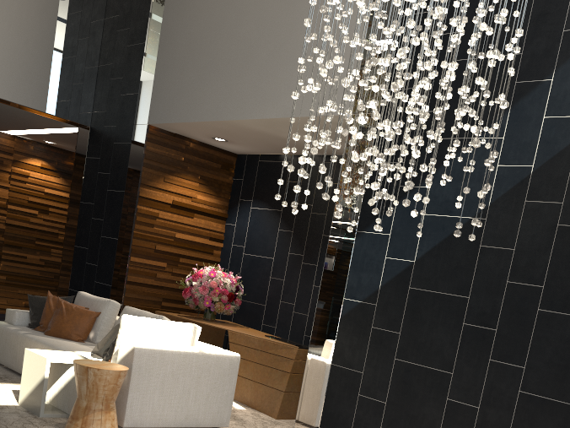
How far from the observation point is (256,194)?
9257 mm

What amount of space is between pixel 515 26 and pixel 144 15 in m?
5.07

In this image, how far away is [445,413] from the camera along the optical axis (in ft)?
16.8

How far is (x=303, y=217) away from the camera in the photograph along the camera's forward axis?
8.56 m

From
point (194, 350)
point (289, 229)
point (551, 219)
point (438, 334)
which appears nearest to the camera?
point (551, 219)

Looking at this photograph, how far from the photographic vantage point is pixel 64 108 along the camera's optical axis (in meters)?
9.65

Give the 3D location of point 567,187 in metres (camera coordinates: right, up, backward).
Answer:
(1.83, 0.17, -4.85)

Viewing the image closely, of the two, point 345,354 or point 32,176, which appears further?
point 32,176

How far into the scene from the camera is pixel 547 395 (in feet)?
15.0

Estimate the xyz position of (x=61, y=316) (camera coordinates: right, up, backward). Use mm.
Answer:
(-2163, -973, -7098)

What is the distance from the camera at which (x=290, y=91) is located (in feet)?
23.3

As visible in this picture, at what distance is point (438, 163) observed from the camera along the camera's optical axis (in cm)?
567

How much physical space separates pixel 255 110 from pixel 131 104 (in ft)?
7.67

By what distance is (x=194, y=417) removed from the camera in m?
5.80

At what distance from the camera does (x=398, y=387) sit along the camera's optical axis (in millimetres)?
5473

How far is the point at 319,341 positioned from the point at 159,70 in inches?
160

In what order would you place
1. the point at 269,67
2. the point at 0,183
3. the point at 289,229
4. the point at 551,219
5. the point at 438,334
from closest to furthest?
1. the point at 551,219
2. the point at 438,334
3. the point at 269,67
4. the point at 289,229
5. the point at 0,183

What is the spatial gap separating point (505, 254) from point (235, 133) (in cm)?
402

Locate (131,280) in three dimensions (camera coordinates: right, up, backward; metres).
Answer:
(-1.81, -0.78, -8.72)

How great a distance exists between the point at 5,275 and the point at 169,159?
15.4 feet

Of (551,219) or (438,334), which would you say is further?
(438,334)

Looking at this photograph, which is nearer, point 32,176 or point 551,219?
point 551,219

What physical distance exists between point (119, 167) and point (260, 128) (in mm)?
2243
